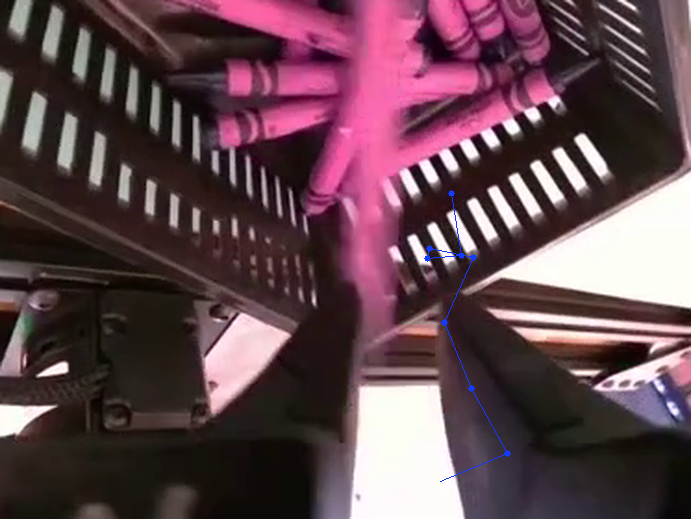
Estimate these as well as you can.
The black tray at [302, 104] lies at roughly 6.6 in from the camera.
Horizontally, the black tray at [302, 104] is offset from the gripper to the left.
